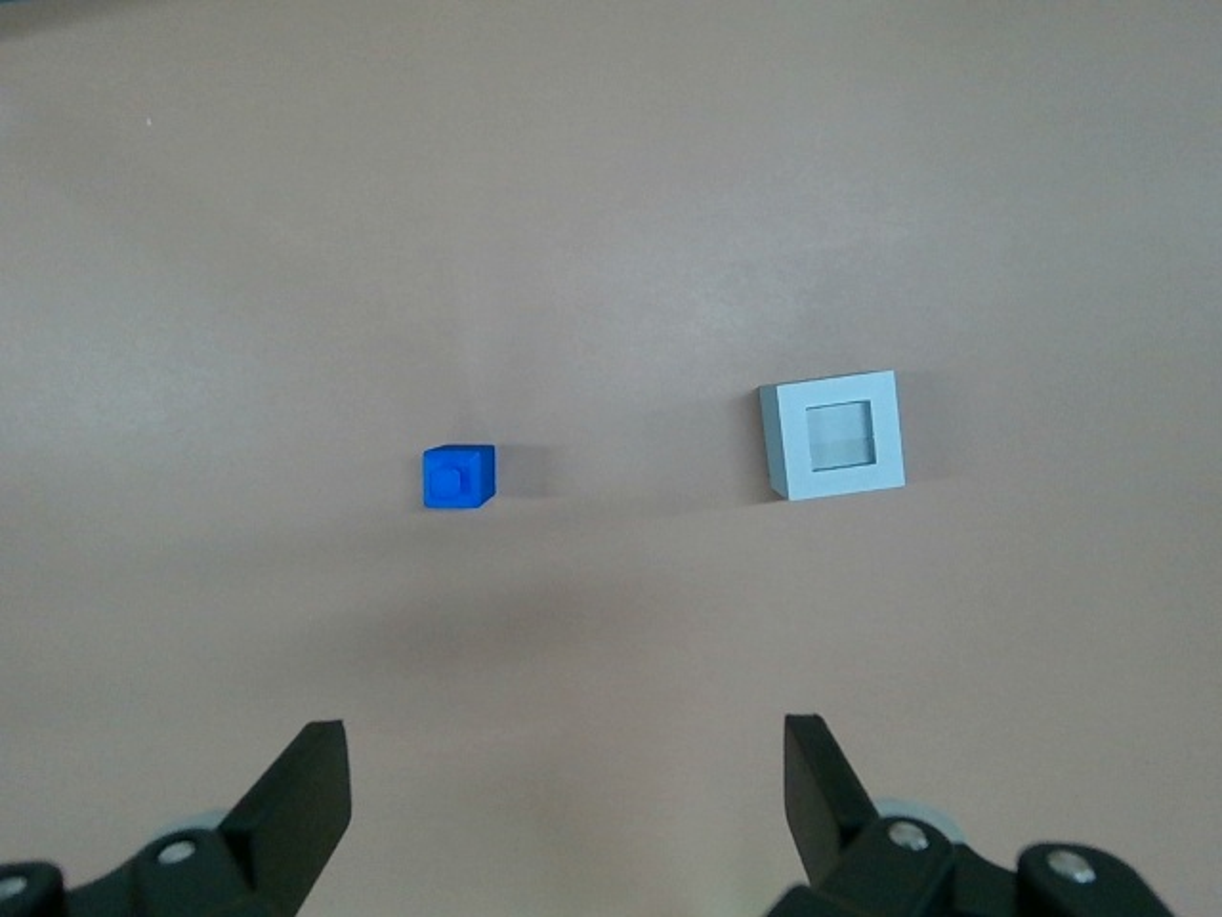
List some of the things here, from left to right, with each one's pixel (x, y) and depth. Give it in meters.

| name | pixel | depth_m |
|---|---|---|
| blue cube | [453, 476] | 0.575 |
| light blue square block | [841, 434] | 0.571 |

